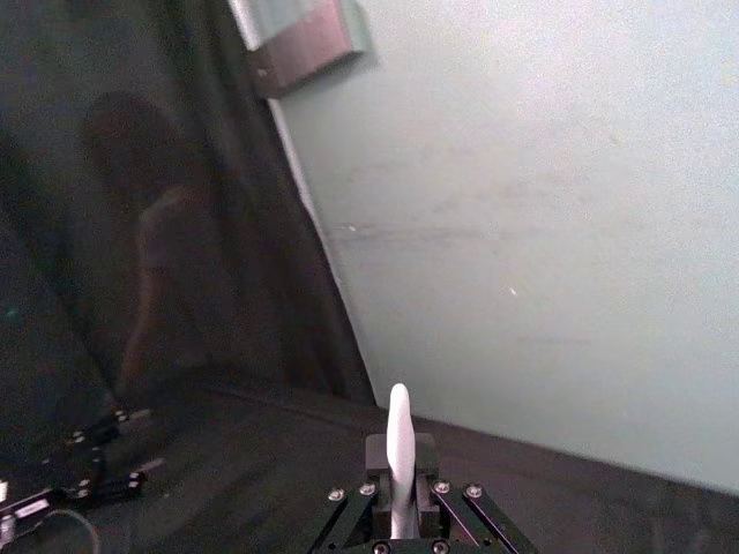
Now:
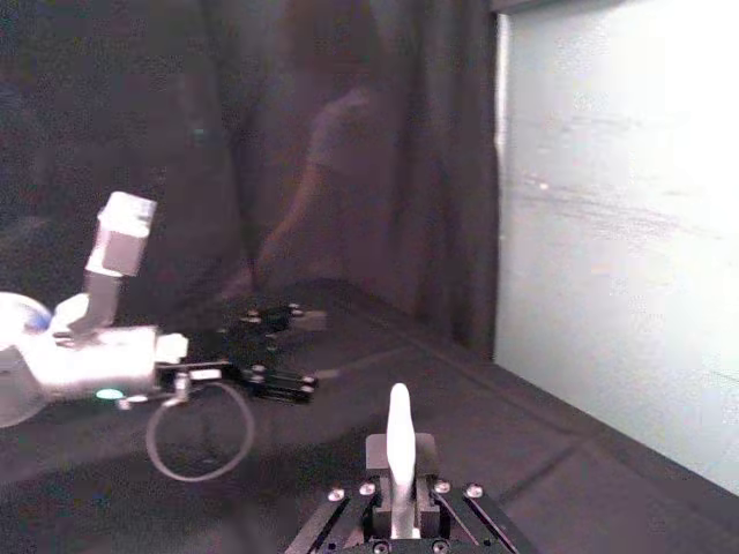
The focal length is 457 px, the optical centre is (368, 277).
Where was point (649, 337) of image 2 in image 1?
[469, 327]
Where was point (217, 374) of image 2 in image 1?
[44, 503]
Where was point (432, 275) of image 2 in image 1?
[290, 332]
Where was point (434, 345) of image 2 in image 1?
[285, 398]
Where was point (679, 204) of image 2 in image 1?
[445, 217]
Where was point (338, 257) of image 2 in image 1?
[197, 345]
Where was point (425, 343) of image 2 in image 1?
[277, 399]
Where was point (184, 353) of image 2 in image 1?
[4, 497]
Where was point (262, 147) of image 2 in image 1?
[85, 268]
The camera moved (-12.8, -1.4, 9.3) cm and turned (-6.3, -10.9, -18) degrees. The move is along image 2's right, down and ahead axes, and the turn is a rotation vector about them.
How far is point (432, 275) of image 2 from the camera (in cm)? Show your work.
Match in image 1: (290, 332)
Lens distortion: small
Without the rotation = (290, 332) rotated by (6.3, 10.9, 18) degrees = (371, 269)
Shift in x = 371 − 432 = -61 px
Pixels from centre = 371 − 368 = 3 px
Depth = (focal length × move right − pixels from centre × move ahead) ÷ shift = (457 × (-12.8) − 3 × 9.3) ÷ (-61) = (-5849.6 − 27.9) ÷ (-61) = -5877.5 ÷ (-61) = 96.4 cm
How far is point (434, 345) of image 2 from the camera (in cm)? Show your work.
Match in image 1: (285, 398)
Lens distortion: small
Without the rotation = (285, 398) rotated by (6.3, 10.9, 18) degrees = (348, 327)
Shift in x = 348 − 434 = -86 px
Pixels from centre = 348 − 368 = -20 px
Depth = (focal length × move right − pixels from centre × move ahead) ÷ shift = (457 × (-12.8) − (-20) × 9.3) ÷ (-86) = (-5849.6 − (-186)) ÷ (-86) = -5663.6 ÷ (-86) = 65.9 cm
